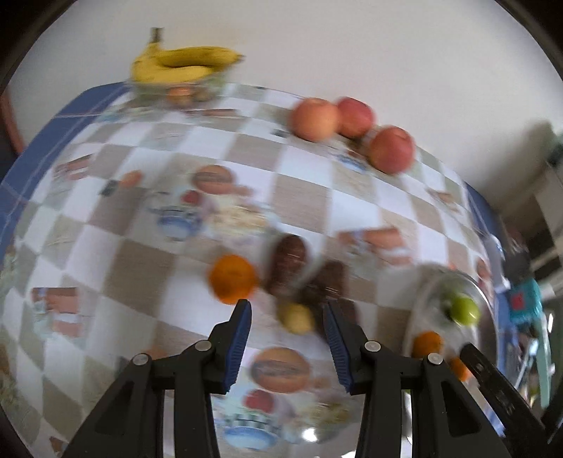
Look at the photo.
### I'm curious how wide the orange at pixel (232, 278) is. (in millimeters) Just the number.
36

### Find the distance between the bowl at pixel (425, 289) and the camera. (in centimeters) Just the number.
18.6

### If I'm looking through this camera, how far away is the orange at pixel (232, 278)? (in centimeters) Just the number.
15.1

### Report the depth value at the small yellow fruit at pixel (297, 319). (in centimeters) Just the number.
15.9

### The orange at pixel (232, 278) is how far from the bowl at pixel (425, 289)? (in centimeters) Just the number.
18.7

